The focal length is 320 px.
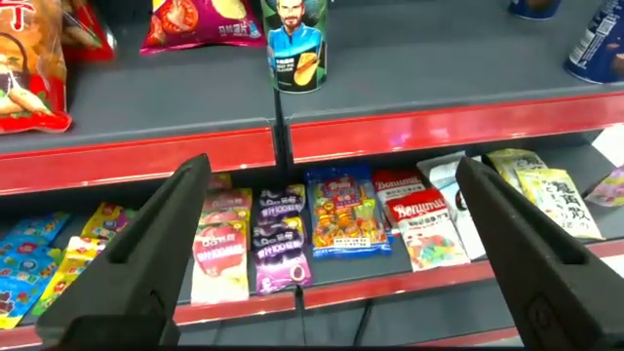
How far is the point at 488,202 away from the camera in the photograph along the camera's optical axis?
0.104 metres

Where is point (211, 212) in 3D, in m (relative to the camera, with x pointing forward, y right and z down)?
(0.704, -0.219, 0.070)

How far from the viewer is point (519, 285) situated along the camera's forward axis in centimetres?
8.8

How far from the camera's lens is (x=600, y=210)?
0.765 meters

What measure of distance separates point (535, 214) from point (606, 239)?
870 millimetres

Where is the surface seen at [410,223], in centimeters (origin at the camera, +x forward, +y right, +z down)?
(67.8, 21.4, 9.3)

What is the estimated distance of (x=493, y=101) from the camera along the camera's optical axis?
0.333 m

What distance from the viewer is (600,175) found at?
797 mm

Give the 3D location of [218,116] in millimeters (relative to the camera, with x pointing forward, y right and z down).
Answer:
(322, -92, -64)

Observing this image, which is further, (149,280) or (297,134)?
(297,134)

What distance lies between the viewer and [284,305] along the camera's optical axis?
0.625 m

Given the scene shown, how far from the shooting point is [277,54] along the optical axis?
1.063ft

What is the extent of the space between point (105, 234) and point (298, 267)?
0.459 m

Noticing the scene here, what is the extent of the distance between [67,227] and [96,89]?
597 mm

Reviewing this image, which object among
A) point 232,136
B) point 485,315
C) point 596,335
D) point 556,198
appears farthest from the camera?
point 485,315

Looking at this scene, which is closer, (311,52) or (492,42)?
(311,52)

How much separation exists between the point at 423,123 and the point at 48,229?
91.3 cm

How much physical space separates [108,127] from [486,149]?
2.851 feet

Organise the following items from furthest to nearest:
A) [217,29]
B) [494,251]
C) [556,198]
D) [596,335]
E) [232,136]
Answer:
[556,198] → [217,29] → [232,136] → [494,251] → [596,335]

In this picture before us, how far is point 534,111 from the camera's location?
0.340 meters

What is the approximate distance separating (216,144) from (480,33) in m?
0.400

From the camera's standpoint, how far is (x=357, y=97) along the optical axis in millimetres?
337

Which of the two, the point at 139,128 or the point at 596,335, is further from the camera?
the point at 139,128
